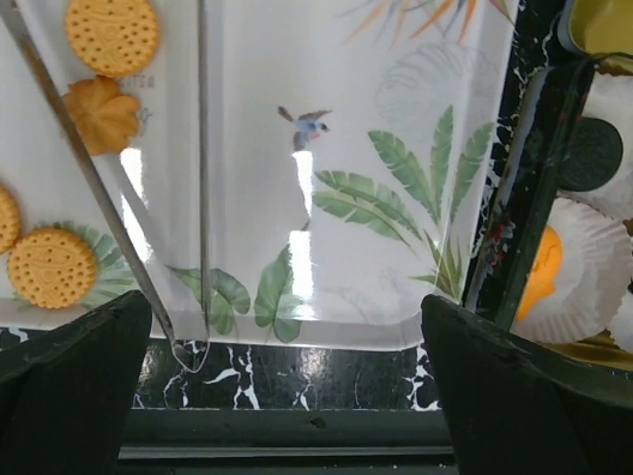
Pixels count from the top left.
distance camera the floral tray seen at 389,130
Use inches. Return JSON.
Answer:
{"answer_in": 11.1}
Quick one: the spot at 559,145 or the spot at 475,288, which is farther out from the camera? Return JSON.
Answer:
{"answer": "spot at 475,288"}
Tell me the distance from the camera to the spot at 194,473. Use inches. Return JSON.
Answer:
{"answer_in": 12.4}
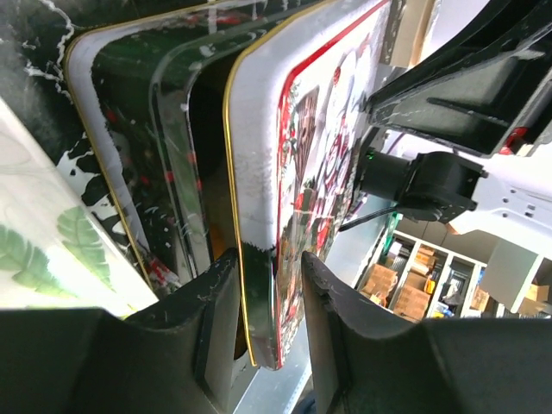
distance camera the spot at 407,241
Use inches. Return JSON.
Answer:
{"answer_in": 150.1}
Quick one: the spot at 158,339 or the rectangular tin seen at 121,113, which is farther out from the camera? Return JSON.
Answer:
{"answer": "rectangular tin seen at 121,113"}
Tell me the distance from the camera to the spot at 427,226. Use inches. Return JSON.
Answer:
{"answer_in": 150.6}
